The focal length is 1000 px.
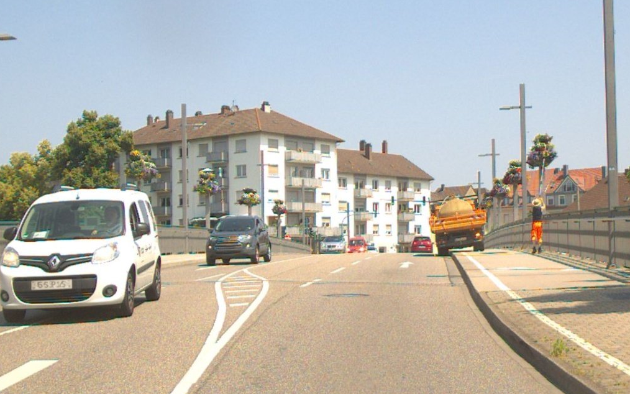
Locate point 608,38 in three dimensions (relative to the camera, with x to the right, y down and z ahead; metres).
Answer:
(6.54, -3.36, 22.16)

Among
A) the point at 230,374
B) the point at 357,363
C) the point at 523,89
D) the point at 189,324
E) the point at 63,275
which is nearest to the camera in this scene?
the point at 230,374

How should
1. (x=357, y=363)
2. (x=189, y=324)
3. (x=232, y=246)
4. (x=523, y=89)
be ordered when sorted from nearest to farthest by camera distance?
(x=357, y=363), (x=189, y=324), (x=232, y=246), (x=523, y=89)

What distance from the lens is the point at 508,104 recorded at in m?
44.5

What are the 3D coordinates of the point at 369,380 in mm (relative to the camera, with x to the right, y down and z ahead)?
(477, 1510, 8669)

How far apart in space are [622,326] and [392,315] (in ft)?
11.9

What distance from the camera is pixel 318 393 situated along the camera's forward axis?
8.17 meters

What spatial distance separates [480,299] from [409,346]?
18.5 ft

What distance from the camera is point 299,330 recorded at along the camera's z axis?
12.0 meters

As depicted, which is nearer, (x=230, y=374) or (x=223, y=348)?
(x=230, y=374)

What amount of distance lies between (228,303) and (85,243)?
2.47 metres

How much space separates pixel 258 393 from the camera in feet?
26.5

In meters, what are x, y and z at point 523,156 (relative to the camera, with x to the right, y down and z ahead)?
(9.28, -1.69, 44.30)

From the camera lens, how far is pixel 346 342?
36.3 feet

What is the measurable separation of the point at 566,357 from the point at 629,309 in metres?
3.64

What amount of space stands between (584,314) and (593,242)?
13365 millimetres

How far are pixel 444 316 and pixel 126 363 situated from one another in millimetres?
5685

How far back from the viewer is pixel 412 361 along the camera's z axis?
32.0 feet

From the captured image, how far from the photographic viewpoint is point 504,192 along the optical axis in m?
60.6

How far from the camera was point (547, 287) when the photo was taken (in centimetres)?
1614

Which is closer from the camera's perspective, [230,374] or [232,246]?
[230,374]

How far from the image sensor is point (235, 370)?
364 inches

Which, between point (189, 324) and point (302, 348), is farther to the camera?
point (189, 324)
